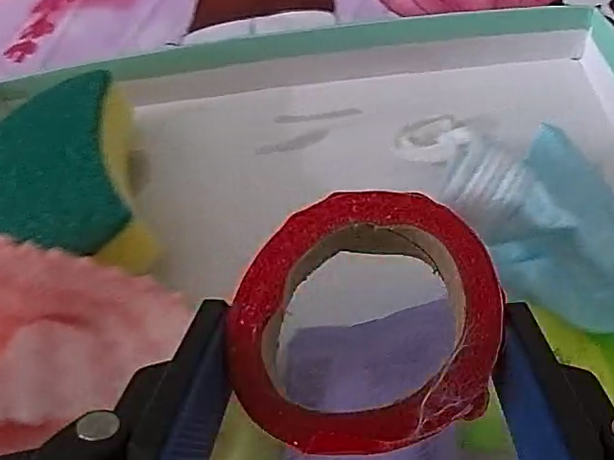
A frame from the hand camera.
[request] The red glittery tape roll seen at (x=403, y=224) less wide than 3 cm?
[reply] no
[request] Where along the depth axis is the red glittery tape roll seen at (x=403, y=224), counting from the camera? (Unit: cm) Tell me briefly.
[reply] Looks like 12.0 cm.
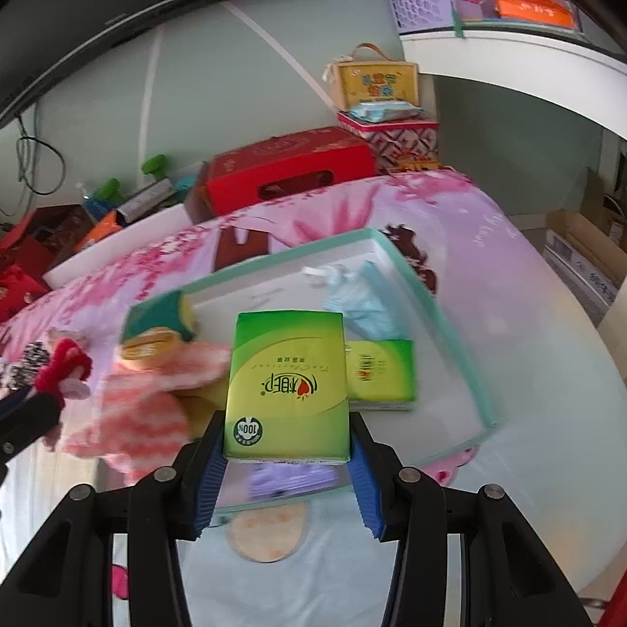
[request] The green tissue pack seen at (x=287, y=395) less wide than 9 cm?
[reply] yes
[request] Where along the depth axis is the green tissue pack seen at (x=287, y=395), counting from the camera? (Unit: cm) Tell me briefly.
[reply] Looks like 10.9 cm.
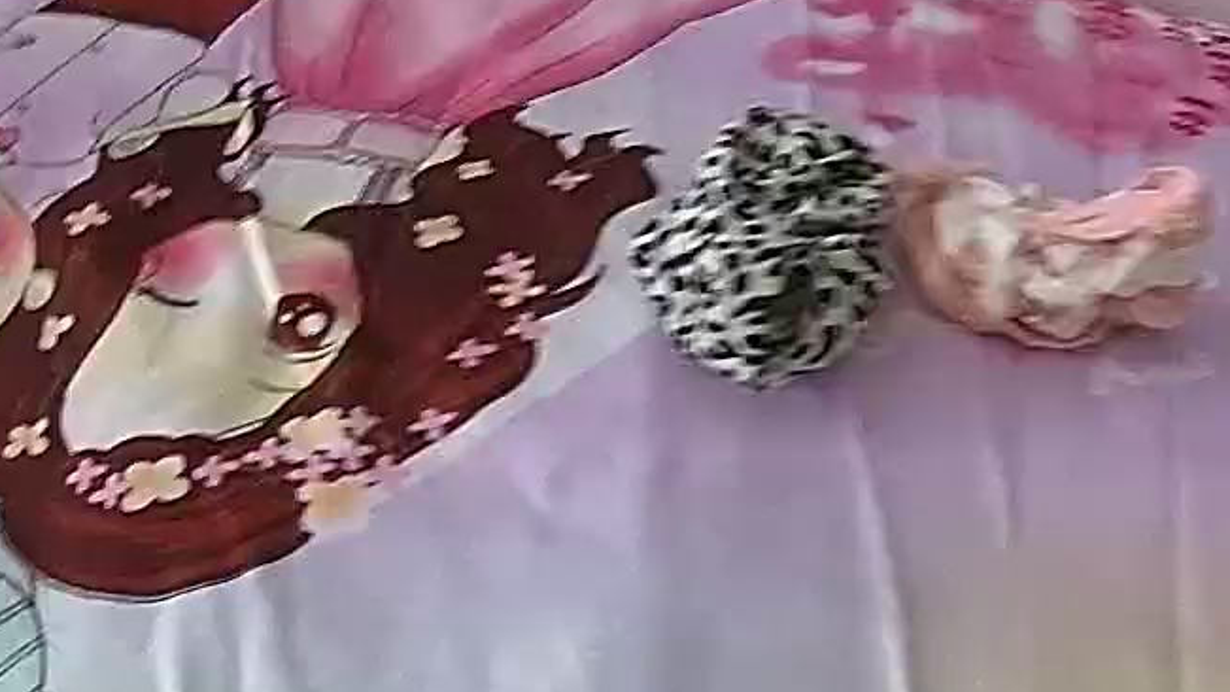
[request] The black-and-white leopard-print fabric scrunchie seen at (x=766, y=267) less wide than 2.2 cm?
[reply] no
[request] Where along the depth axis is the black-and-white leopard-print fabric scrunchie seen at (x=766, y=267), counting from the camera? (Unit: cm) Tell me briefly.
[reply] Looks like 24.5 cm.
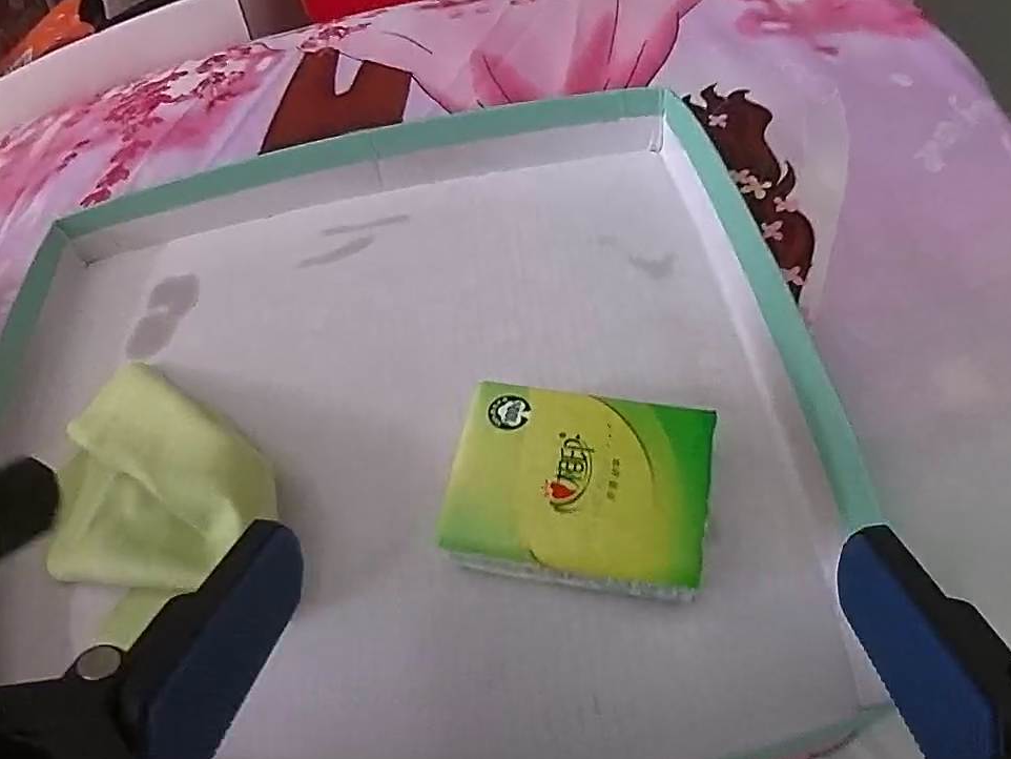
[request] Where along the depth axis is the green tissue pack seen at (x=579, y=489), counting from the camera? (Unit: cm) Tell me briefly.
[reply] Looks like 15.0 cm.
